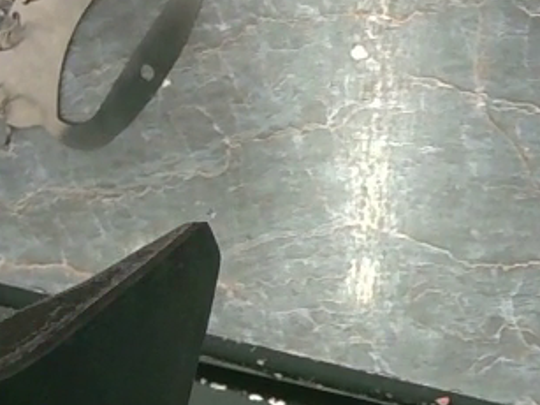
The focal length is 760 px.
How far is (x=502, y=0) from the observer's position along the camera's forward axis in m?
0.290

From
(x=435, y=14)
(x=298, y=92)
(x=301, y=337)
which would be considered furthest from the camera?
(x=301, y=337)

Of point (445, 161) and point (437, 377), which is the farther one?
point (437, 377)

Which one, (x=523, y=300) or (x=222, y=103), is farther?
(x=222, y=103)

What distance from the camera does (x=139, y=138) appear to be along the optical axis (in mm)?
388

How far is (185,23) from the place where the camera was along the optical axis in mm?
359

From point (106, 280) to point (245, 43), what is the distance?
24.4cm

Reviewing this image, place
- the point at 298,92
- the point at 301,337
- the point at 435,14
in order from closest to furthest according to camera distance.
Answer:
the point at 435,14, the point at 298,92, the point at 301,337

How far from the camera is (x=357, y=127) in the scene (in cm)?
33.3

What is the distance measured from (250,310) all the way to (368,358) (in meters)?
0.063

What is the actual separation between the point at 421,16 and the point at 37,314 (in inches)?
9.34

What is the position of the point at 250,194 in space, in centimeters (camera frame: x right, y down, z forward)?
(-0.8, -0.4, 36.7)

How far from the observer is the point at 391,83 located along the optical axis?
32.1cm

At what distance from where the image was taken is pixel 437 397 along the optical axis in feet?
1.154

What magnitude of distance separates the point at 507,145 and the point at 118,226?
20.3 centimetres

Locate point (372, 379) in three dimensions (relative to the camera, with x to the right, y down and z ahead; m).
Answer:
(0.049, 0.084, 0.365)

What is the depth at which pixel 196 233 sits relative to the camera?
14.5cm

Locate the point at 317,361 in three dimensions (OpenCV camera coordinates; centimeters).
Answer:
(2.4, 7.7, 37.5)

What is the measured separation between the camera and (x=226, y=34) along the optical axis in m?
0.351

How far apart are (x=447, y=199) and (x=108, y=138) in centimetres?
17.3

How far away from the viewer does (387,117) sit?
0.325m
